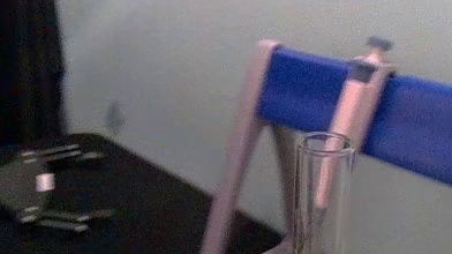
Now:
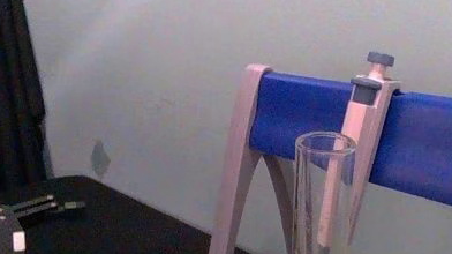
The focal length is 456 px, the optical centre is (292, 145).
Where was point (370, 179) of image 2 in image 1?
[364, 151]
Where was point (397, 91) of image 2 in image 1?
[392, 74]
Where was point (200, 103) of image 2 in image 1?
[213, 72]
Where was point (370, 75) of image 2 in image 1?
[369, 57]
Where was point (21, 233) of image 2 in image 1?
[49, 175]
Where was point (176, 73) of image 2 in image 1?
[193, 41]
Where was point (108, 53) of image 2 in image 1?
[129, 18]
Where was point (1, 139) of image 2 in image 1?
[22, 92]
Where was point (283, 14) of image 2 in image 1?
out of view
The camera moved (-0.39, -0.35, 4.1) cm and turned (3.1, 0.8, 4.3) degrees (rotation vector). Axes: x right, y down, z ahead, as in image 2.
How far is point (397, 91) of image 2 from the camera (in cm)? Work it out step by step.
Match in image 1: (392, 74)
Lens distortion: small
Without the rotation = (392, 74) rotated by (-3.1, -0.8, -4.3) degrees = (380, 92)
Parallax in x = 380 − 397 = -17 px
Pixels from centre = 380 − 292 = 88 px
Depth = (focal length × move right − pixels from centre × move ahead) / parallax = (456 × (-0.39) − 88 × 4.1) / (-17) = (-177.84 − 360.8) / (-17) = -538.64 / (-17) = 31.7 cm
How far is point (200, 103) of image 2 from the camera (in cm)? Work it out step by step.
Match in image 1: (213, 72)
Lens distortion: small
Without the rotation = (213, 72) rotated by (-3.1, -0.8, -4.3) degrees = (203, 103)
Parallax in x = 203 − 200 = 3 px, too small to triangulate
Depth by eye ≈ 62.3 cm
